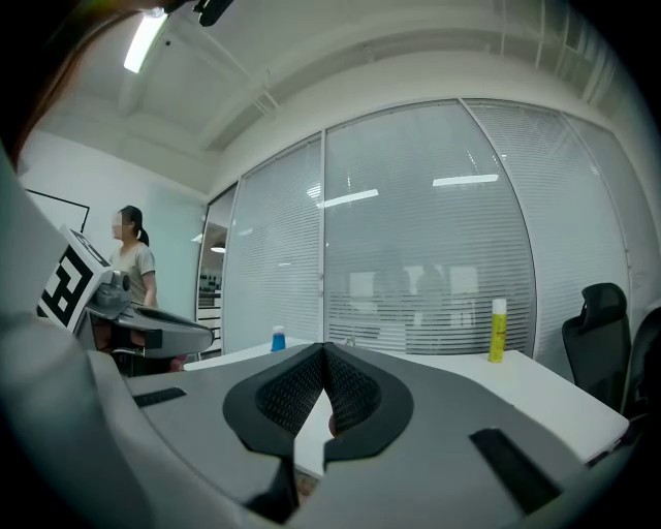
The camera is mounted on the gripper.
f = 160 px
<question>At what distance from the camera does the spot at <318, 334> appear (centimetres)?</question>
<answer>81.7</answer>
<question>Please report the distance between the lens and the spot at <265, 167>. Use centimetres.</question>
<answer>134.4</answer>
<question>camera to the spot at <349, 355> distance pls
Use centimetres.</question>
<answer>8.4</answer>
<question>which is deeper the spot at <250, 224> or the spot at <220, 153></question>
<answer>spot at <220, 153></answer>
